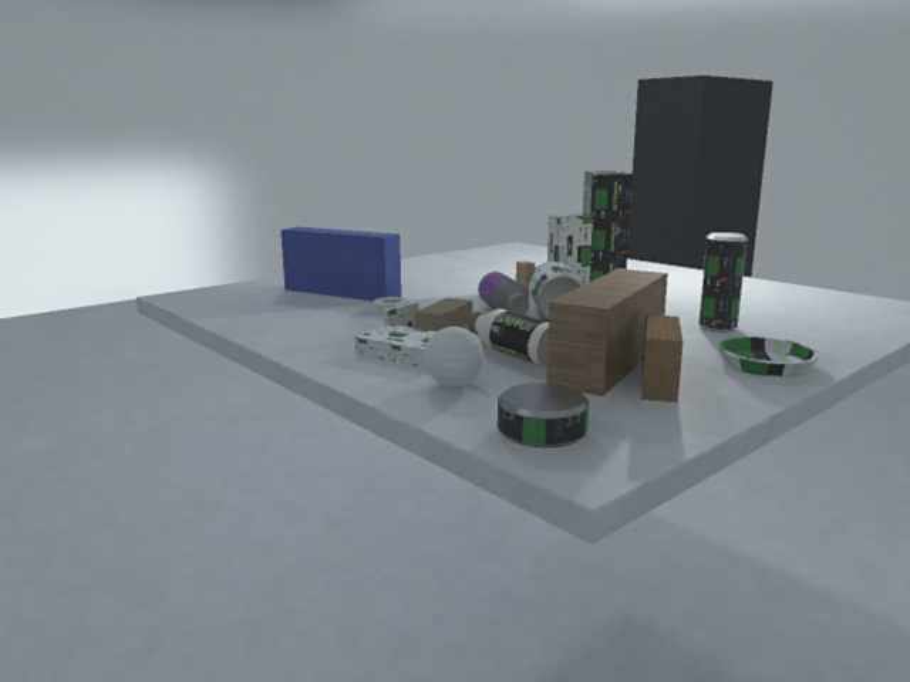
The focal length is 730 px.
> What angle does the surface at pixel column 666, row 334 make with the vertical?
88 degrees
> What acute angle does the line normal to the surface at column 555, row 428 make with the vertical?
90 degrees
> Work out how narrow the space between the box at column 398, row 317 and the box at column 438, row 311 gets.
17 millimetres
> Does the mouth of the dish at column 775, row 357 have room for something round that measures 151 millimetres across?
no
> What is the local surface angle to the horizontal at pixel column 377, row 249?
90 degrees
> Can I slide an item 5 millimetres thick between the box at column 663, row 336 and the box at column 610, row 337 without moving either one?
yes
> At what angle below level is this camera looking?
16 degrees
